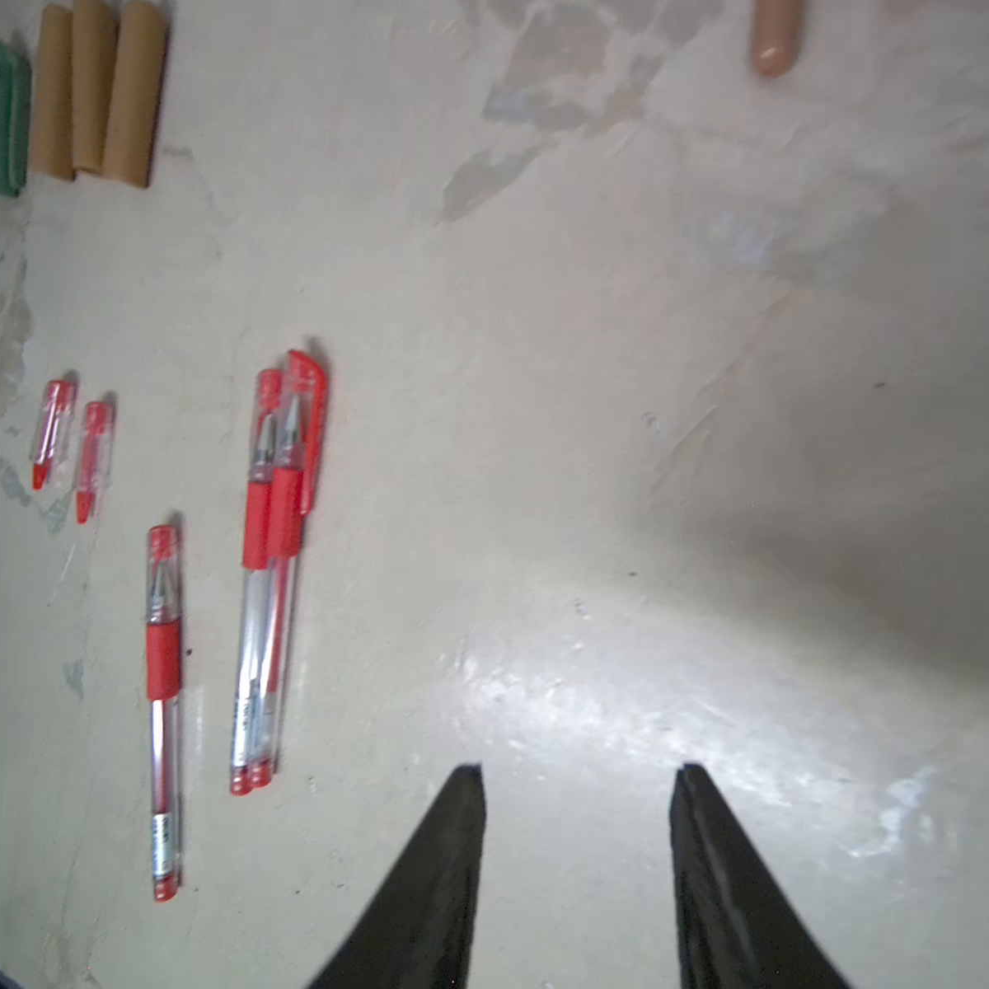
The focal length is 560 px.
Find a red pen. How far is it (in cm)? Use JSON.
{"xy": [161, 537], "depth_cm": 21.7}
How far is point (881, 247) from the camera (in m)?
0.128
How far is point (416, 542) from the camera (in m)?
0.181
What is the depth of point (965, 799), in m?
0.129
